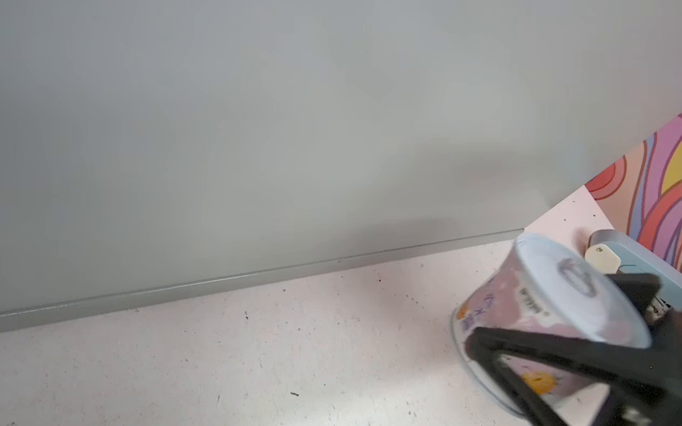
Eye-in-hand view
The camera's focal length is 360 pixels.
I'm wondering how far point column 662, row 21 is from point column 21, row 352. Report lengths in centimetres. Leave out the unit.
39
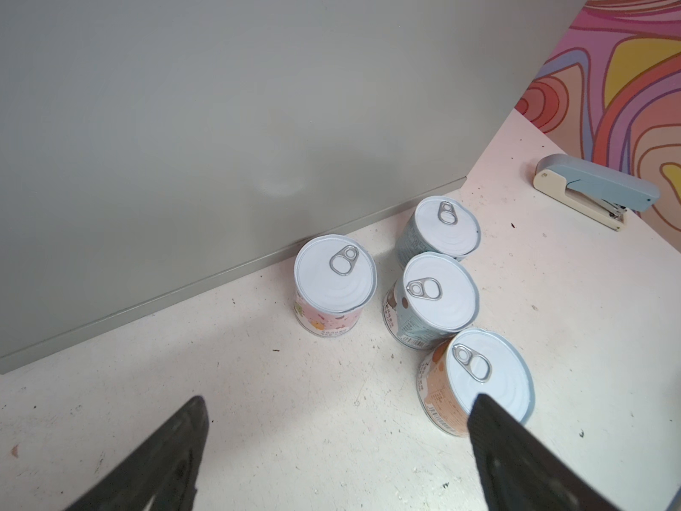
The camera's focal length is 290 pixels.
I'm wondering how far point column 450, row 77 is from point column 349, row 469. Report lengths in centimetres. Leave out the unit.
31
